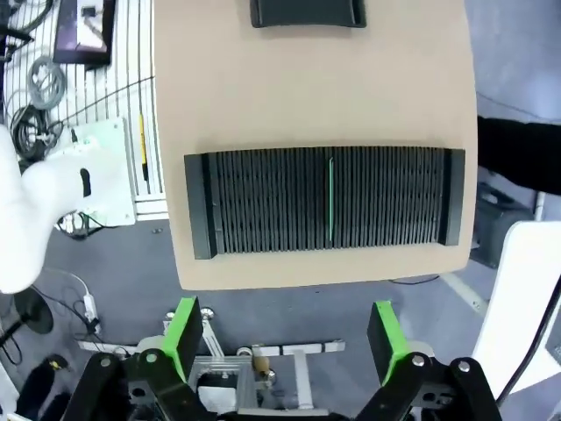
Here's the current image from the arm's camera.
Operator: Looking at this photo, what's the depth of the spot at (208, 191)?
(A) 511 millimeters
(B) 123 millimeters
(C) 251 millimeters
Robot: A
Operator: Okay, the spot at (11, 232) versus the spot at (321, 369): which one's closer to the camera?
(A) the spot at (11, 232)
(B) the spot at (321, 369)
Robot: A
Operator: What's the straight distance from the spot at (152, 302) over to the spot at (443, 59)?
(A) 3977 millimeters
(B) 6071 millimeters
(C) 1707 millimeters
(D) 2605 millimeters
Robot: C
Operator: The spot at (152, 302) — depth?
(A) 1618 millimeters
(B) 3170 millimeters
Robot: A
Operator: Camera-to-spot at (379, 405) range?
(A) 71 millimeters
(B) 44 millimeters
Robot: A
Operator: I want to know how far the spot at (443, 59) is from the camera.
(A) 182 millimeters
(B) 487 millimeters
(C) 298 millimeters
(D) 112 millimeters
Robot: B
Operator: Give me the range from the camera to the spot at (446, 216).
(A) 525 millimeters
(B) 885 millimeters
Robot: A
